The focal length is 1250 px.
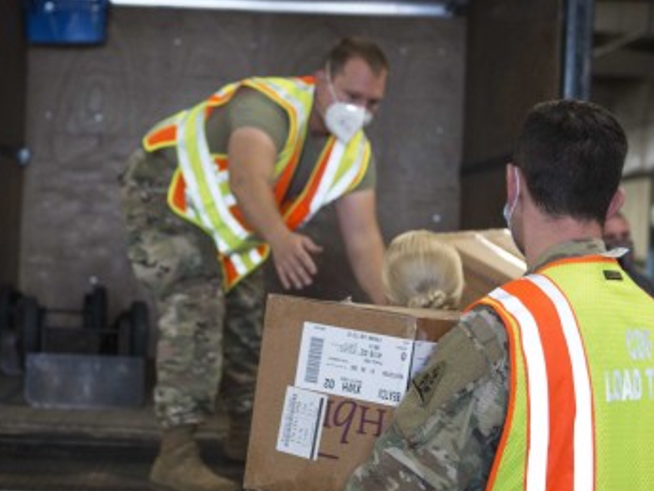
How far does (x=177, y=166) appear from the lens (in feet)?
12.7

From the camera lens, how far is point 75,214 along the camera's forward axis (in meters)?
5.57

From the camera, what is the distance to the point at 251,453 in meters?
2.27

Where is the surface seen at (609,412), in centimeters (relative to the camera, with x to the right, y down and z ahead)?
(41, 24, 179)

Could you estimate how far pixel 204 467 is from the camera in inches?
138

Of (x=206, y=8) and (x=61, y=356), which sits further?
(x=206, y=8)

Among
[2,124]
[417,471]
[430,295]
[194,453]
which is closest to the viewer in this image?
[417,471]

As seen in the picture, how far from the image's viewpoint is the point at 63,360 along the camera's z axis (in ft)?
15.1

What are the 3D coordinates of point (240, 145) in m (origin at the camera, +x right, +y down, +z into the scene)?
(-0.24, -0.28, 3.55)

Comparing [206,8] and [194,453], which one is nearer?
[194,453]

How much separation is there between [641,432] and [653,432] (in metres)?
0.03

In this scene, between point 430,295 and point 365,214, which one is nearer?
point 430,295

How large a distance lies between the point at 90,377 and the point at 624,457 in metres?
3.11

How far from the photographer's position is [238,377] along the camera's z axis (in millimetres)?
4080

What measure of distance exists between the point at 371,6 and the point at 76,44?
131 cm

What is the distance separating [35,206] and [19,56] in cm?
65

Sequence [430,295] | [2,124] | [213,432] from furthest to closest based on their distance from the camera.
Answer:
[2,124]
[213,432]
[430,295]

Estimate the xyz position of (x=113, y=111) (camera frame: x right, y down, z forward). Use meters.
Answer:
(-0.94, -0.59, 5.61)

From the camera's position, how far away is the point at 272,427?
2231 millimetres

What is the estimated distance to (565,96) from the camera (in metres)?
3.72

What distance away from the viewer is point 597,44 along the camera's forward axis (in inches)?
663

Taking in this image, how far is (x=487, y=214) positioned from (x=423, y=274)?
94.3 inches

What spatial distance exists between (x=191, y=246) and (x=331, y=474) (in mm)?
1739
